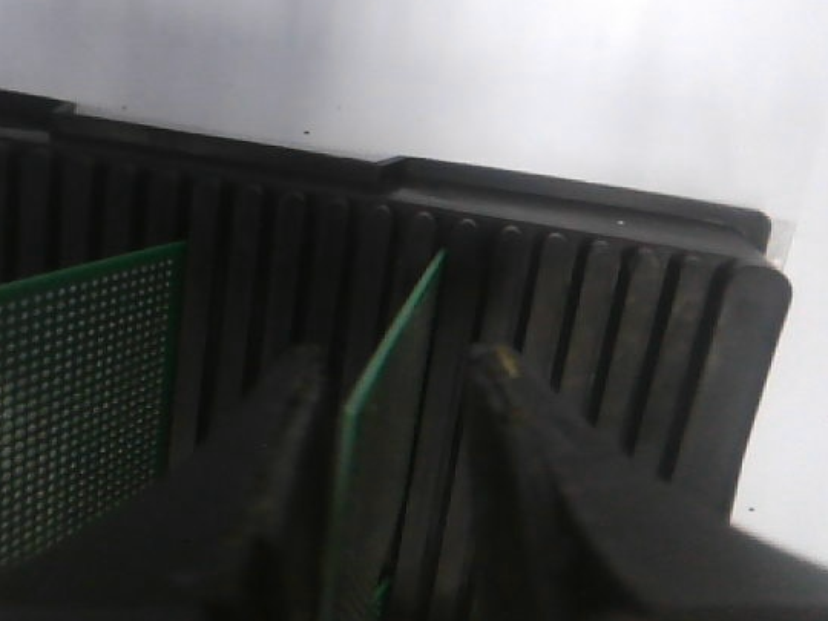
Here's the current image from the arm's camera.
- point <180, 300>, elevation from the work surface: 3.2cm
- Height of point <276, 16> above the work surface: 0.0cm
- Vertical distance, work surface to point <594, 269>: 3.5cm
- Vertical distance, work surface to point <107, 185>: 3.4cm
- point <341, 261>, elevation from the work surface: 3.4cm
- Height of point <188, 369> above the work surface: 3.1cm
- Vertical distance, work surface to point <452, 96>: 0.0cm
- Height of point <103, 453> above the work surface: 4.7cm
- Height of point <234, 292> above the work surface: 3.3cm
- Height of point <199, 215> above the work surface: 3.3cm
